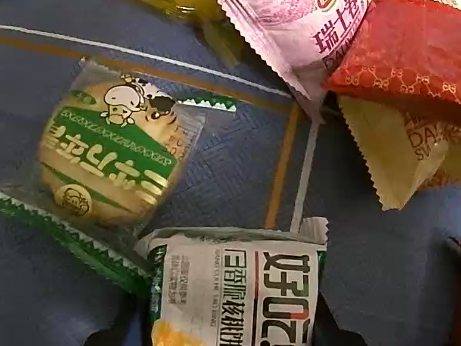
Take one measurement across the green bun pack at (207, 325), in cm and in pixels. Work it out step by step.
True size ~ 4.5 cm
Edges: (150, 323), (312, 329)
Apparent size = sqrt((312 - 150)**2 + (329 - 323)**2) = 162 px
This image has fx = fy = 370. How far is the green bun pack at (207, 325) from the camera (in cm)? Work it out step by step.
Depth = focal length * true size / apparent size = 370 * 4.5 / 162 = 10.3 cm
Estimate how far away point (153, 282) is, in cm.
10.1
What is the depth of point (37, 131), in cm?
13.1
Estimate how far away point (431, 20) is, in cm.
13.4
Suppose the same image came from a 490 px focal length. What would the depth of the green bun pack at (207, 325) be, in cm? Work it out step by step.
Depth = focal length * true size / apparent size = 490 * 4.5 / 162 = 13.6 cm
